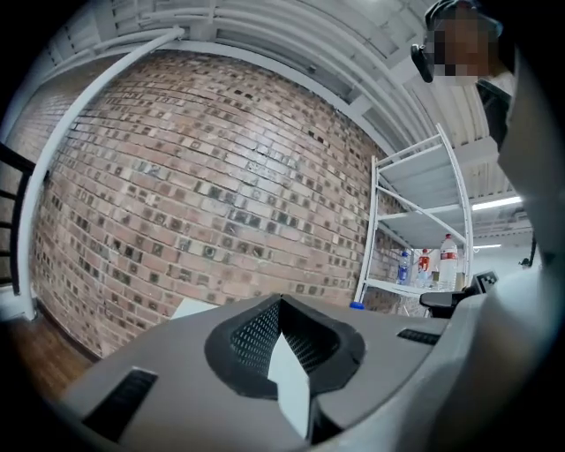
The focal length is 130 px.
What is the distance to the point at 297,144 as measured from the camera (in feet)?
2.432

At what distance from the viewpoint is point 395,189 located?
1054 millimetres

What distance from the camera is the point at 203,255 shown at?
0.497 metres

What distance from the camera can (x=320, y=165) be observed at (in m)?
0.784

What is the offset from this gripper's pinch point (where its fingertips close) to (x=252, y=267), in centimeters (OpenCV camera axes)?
(-14.8, 13.8, 45.9)

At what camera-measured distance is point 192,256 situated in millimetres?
480

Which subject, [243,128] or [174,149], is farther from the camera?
[243,128]

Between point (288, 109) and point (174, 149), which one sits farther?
point (288, 109)

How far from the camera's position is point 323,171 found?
78.9 centimetres

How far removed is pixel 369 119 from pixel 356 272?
5.709ft

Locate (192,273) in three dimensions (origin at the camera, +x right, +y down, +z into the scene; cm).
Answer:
(-37.7, 20.4, 47.0)

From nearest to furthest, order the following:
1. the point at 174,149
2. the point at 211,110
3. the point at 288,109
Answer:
the point at 174,149 → the point at 211,110 → the point at 288,109

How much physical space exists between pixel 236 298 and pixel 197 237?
31.1 centimetres

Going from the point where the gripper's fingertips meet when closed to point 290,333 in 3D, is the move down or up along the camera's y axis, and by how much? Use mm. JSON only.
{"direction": "down", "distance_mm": 30}

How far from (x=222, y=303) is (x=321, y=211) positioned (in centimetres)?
68.5

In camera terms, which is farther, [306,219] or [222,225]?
[306,219]

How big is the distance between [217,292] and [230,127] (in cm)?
81.7

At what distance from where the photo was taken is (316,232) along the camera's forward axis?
0.717 metres

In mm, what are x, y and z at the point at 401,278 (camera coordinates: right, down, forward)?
(765, 356, 666)

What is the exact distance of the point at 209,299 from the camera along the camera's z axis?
1.577 ft

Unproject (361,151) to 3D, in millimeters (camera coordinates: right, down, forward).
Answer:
(693, -647, 1004)

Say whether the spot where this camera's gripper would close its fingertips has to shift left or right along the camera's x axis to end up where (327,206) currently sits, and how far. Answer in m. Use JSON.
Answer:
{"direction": "right", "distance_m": 0.250}

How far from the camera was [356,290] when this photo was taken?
2.624 feet

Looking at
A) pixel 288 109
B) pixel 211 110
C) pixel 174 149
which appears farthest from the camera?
pixel 288 109

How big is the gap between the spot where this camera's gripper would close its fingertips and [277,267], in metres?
0.528

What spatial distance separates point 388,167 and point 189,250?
1402 mm

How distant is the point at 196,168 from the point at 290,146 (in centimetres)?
51.9
